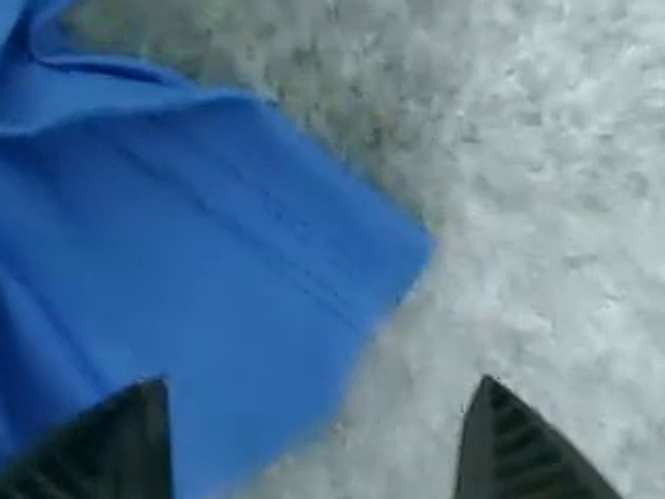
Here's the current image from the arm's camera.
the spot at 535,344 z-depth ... 157mm
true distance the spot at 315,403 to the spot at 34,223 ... 52mm
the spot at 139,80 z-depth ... 125mm
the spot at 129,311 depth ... 134mm
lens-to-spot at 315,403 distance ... 150mm
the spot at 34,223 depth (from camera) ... 129mm
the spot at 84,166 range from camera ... 129mm
